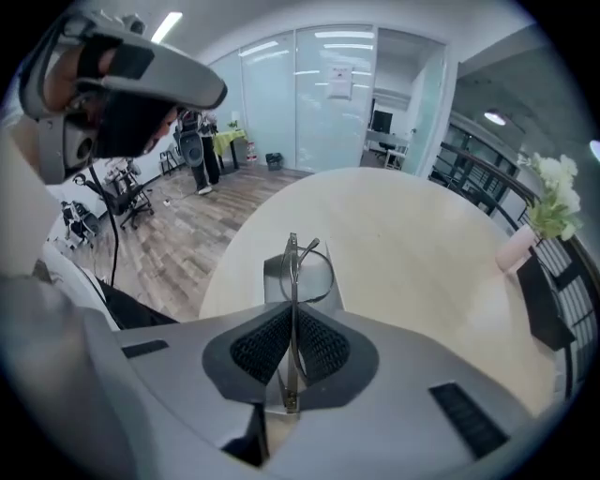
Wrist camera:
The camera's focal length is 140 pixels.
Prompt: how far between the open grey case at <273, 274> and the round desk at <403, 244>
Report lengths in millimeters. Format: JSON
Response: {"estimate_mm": 229}

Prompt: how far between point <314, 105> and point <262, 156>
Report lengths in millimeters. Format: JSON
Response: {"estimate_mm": 1365}

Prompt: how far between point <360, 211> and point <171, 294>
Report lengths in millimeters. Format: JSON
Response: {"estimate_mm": 1385}

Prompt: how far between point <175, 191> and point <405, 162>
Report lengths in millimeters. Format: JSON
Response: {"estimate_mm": 4261}

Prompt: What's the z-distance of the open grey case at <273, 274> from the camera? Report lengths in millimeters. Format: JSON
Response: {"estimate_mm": 182}

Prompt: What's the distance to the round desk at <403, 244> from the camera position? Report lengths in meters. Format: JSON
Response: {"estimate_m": 0.221}

